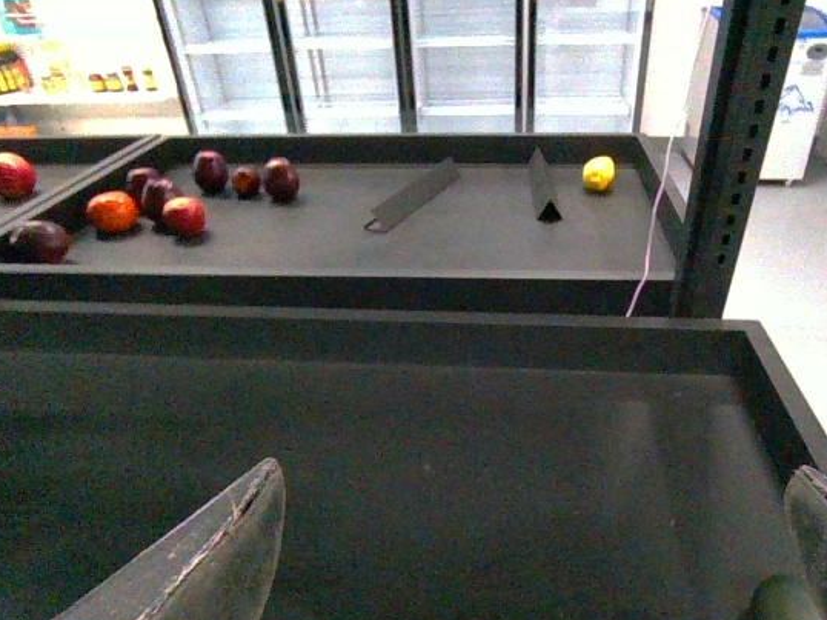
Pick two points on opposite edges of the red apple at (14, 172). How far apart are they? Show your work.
True size: about 9.8 cm
Opposite edges: (14, 154), (14, 199)
Apparent size = 199 - 154 = 45 px
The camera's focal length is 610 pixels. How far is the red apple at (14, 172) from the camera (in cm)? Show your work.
Distance from the camera = focal length * true size / apparent size = 610 * 9.8 / 45 = 132.8 cm
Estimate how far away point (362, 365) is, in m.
0.821
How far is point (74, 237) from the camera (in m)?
1.178
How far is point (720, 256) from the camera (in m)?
0.736
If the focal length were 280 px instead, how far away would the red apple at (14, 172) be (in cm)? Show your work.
Distance from the camera = focal length * true size / apparent size = 280 * 9.8 / 45 = 61.0 cm
